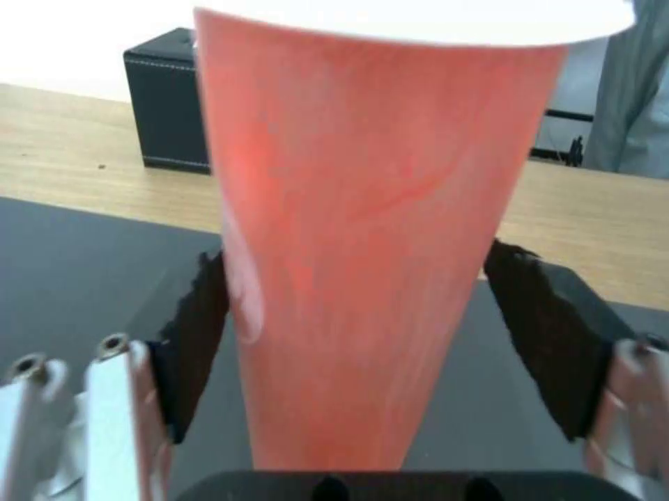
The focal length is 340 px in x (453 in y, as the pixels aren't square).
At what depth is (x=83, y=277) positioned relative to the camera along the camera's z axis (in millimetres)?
270

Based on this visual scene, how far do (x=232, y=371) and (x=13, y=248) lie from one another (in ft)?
0.78

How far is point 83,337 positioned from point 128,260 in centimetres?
6.7

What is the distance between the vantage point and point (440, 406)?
20.1 centimetres

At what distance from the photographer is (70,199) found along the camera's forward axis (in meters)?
0.34

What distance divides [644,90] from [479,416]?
0.86 metres

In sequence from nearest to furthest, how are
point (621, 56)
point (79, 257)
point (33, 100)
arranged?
point (79, 257) < point (33, 100) < point (621, 56)

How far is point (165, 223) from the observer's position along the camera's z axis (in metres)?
0.34

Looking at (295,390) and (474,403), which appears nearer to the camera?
(295,390)

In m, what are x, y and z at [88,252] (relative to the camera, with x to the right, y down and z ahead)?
(-0.213, 0.003, 0.289)

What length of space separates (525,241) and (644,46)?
0.70 m

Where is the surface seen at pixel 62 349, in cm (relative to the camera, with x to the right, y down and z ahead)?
(-18.3, 5.1, 22.5)

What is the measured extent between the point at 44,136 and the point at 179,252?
284mm

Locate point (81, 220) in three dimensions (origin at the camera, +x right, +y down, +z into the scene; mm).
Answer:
(-239, -20, 315)

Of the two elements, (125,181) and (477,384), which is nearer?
(477,384)

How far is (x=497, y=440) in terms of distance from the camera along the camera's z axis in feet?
0.64

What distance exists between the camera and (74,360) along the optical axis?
0.22m

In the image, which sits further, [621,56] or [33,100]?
[621,56]

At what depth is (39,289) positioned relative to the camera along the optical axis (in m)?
0.26

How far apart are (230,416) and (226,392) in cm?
1.2

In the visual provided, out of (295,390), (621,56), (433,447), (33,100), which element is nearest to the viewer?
(295,390)

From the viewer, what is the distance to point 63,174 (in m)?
0.37

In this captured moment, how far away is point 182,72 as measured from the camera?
1.150 feet
